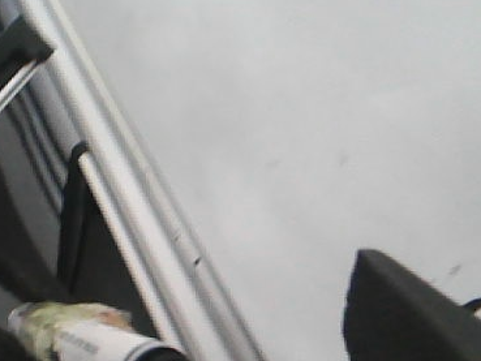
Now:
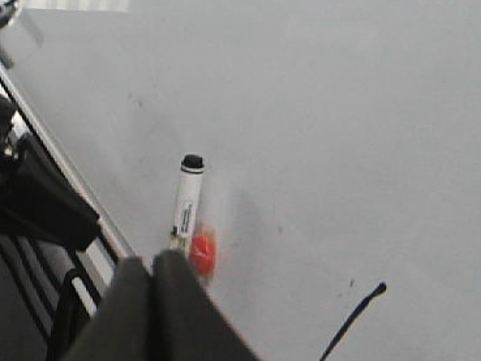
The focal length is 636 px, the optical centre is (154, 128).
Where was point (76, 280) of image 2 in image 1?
[83, 156]
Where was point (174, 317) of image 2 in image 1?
on the gripper
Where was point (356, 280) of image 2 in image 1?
[472, 255]
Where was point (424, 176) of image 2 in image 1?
out of view
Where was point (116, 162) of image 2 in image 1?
[117, 21]
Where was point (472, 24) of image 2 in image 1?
out of view
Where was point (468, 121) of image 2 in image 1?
out of view
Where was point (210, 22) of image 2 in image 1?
out of view
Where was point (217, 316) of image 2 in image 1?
on the gripper
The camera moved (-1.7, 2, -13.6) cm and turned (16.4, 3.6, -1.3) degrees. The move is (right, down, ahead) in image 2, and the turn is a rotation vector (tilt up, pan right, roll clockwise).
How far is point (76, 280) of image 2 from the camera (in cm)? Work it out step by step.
Match in image 1: (83, 156)
Lens distortion: small
Corrected for the turn = (83, 156) rotated by (-16.4, -3.6, 1.3) degrees = (34, 345)
Parallax in y = 345 - 280 = 65 px
Pixels from centre = 345 - 128 = 217 px
Depth = (focal length * move down - pixels from centre * move ahead) / parallax = (636 * 2 - 217 * (-13.6)) / 65 = (1272 - (-2951.2)) / 65 = 4223.2 / 65 = 65.0 cm
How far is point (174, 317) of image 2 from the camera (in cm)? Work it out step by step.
Match in image 1: it moves with the camera, so can't triangulate
Estimated depth: about 8.8 cm
